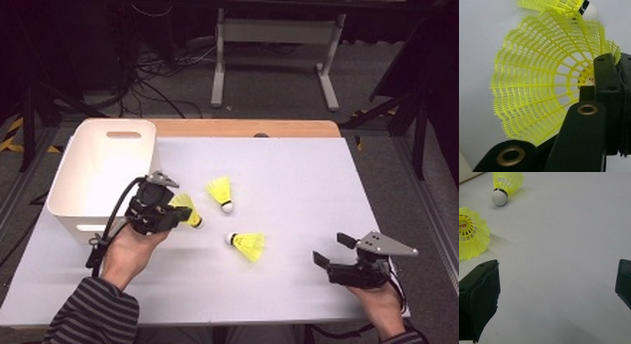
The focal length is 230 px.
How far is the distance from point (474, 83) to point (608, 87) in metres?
0.177

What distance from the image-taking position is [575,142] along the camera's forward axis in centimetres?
6.4

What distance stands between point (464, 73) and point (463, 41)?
0.117 feet

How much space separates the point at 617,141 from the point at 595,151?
1.25 inches

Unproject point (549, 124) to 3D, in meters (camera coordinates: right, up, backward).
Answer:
(0.004, -0.027, -0.168)

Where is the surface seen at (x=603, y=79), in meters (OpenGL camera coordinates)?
(0.024, 0.003, -0.094)

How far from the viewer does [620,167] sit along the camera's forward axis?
0.676ft

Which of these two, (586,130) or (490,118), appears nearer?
(586,130)

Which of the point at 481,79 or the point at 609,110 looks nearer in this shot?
the point at 609,110

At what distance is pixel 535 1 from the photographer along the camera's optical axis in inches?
9.29

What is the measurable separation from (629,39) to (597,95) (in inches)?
7.56

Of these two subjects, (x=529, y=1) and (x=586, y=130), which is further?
(x=529, y=1)

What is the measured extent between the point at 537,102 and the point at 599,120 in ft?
0.324

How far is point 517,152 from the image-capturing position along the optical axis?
0.221ft

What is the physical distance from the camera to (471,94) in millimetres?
237

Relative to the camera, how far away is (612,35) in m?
0.254

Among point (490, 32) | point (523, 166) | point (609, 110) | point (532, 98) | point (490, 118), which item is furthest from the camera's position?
point (490, 32)

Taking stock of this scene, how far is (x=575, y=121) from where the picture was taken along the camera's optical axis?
0.073 meters

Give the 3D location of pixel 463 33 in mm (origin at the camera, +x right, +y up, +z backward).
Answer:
(-80, 54, -260)

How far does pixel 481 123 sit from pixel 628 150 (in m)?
0.166

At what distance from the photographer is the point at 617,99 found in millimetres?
84

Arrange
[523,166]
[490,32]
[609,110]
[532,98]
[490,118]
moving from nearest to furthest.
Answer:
[523,166], [609,110], [532,98], [490,118], [490,32]

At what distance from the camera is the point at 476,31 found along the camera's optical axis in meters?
0.261
